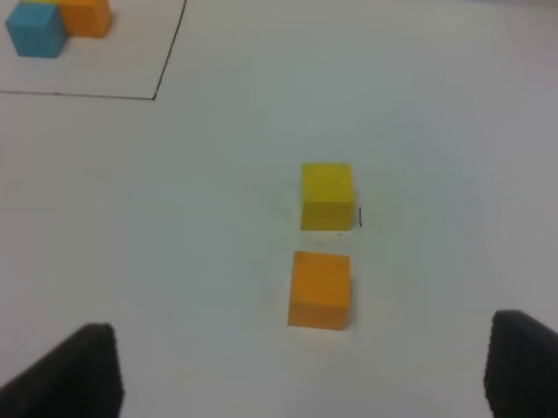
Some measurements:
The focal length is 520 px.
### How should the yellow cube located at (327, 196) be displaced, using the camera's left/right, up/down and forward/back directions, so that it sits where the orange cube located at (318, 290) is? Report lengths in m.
0.011 m to the left, 0.065 m down, 0.048 m back

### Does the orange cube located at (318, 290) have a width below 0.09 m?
yes

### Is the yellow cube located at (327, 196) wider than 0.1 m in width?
no

